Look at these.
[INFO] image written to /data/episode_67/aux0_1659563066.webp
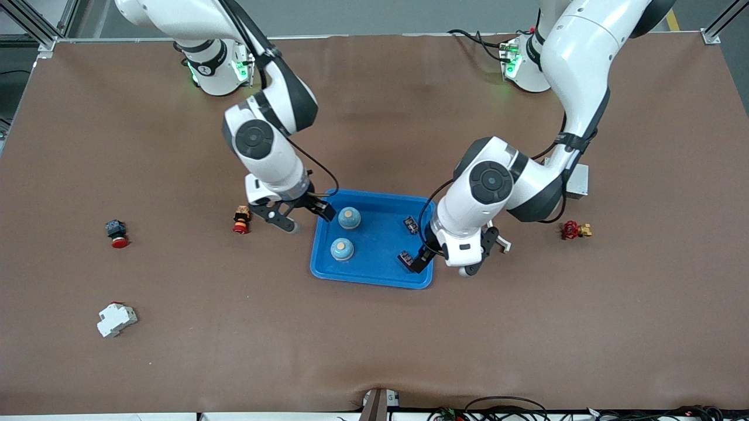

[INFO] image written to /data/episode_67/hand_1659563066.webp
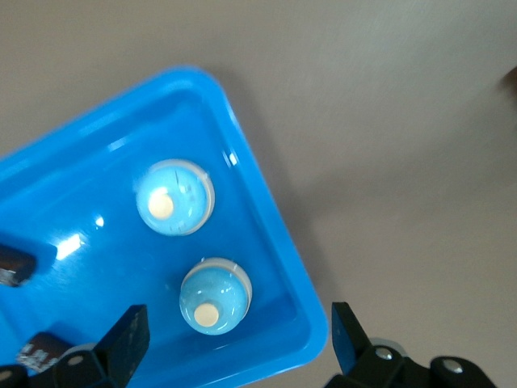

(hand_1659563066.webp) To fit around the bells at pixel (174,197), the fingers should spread 0.062 meters.
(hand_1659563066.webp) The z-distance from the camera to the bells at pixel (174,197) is 0.243 meters.
